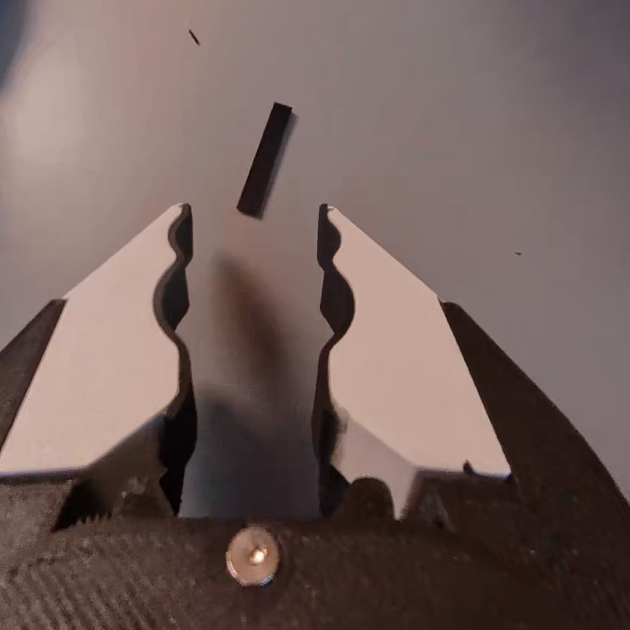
1. Tell me the distance from the camera to the point at column 197, row 319. Give it in mm.
160 mm
2. How much larger is the depth of the point at column 625, row 375 than that of the point at column 76, row 345? Give it in mm.
109 mm
3. Along the viewing direction, how far away is the point at column 149, row 280? Give it in mm.
94 mm
4. So how far away from us is the point at column 73, row 414 in this picture? Give it in mm.
68 mm
5. I need the actual distance from the point at column 626, row 462 to the point at column 76, row 101, not the on-screen one. Give it in mm.
246 mm
6. Tell me which of the point at column 76, row 101 and the point at column 626, row 462 is more distant from the lens.
the point at column 626, row 462
7. Tell me the distance between the point at column 625, row 375 and the point at column 76, row 345. Give it in mm.
192 mm
